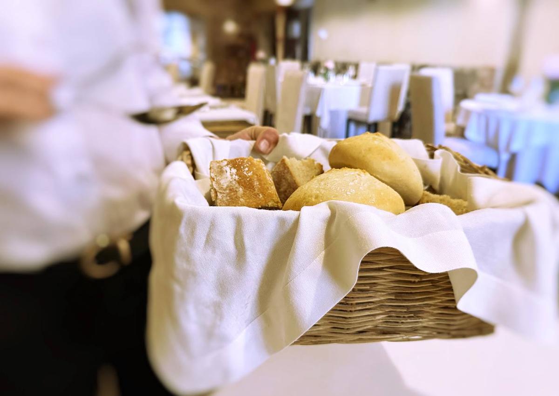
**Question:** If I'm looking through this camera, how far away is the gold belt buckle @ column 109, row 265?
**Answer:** 614 mm

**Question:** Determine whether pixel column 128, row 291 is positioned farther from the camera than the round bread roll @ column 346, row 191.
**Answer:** Yes

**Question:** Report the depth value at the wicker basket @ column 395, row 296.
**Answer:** 418 mm

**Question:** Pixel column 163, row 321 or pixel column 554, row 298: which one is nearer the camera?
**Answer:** Pixel column 554, row 298

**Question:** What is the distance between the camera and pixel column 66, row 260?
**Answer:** 588 mm

